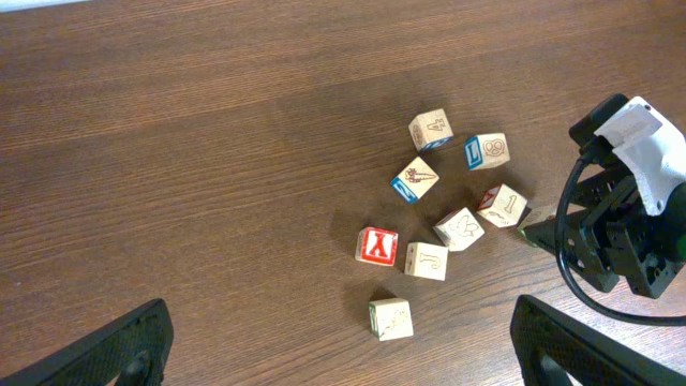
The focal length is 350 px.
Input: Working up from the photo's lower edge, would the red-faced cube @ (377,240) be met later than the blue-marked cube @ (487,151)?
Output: no
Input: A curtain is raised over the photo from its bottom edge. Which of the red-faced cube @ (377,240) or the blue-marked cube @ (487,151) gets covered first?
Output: the red-faced cube
